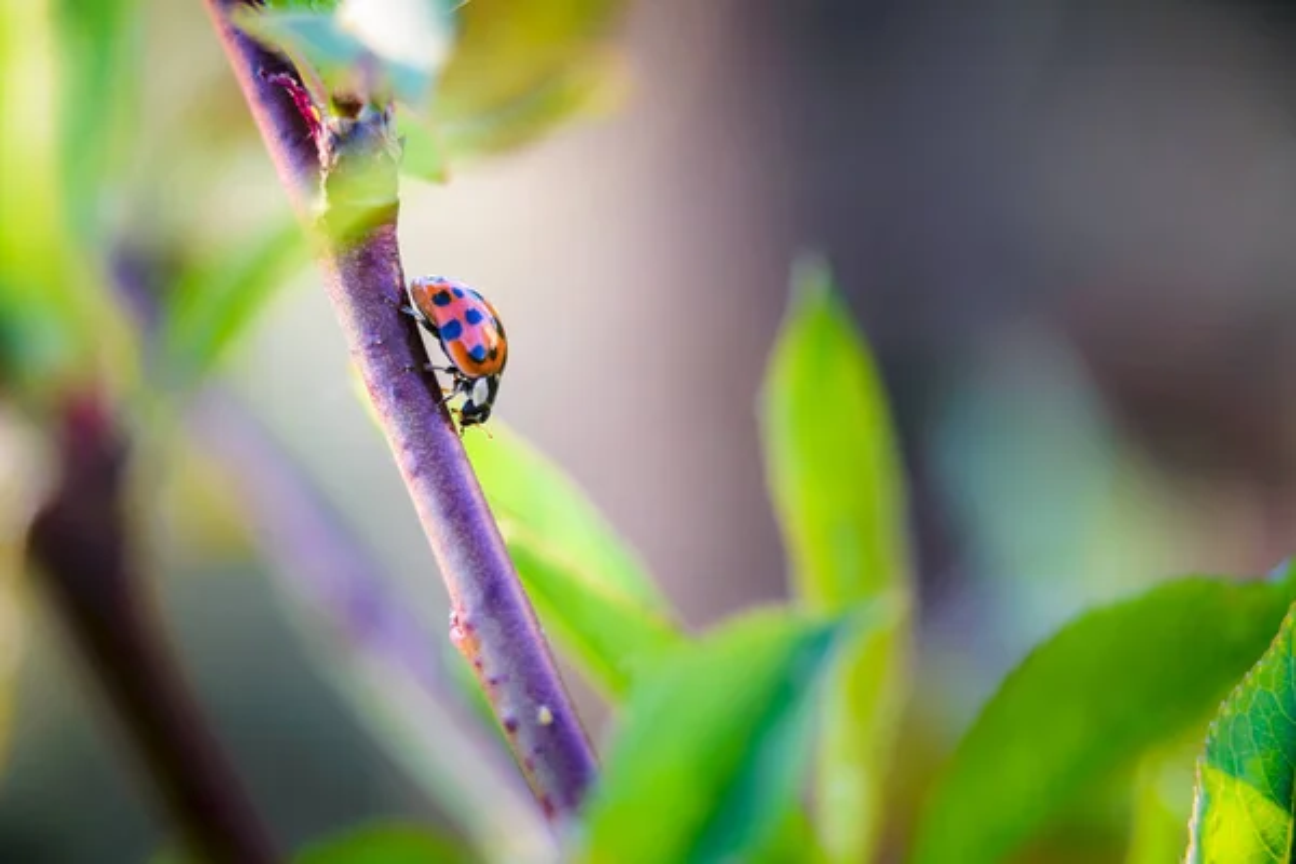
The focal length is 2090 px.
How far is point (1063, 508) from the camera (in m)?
0.167
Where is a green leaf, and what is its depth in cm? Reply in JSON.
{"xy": [573, 562], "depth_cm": 9.7}
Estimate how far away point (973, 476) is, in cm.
17.1
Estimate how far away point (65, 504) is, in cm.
13.2
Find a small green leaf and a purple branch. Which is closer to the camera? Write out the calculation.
Small green leaf: pixel (558, 515), depth ≈ 10.4 cm
Purple branch: pixel (372, 631), depth ≈ 13.3 cm
Depths: 10.4 < 13.3
Closer to the camera: small green leaf
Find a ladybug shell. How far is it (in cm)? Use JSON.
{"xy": [463, 325], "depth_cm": 8.7}
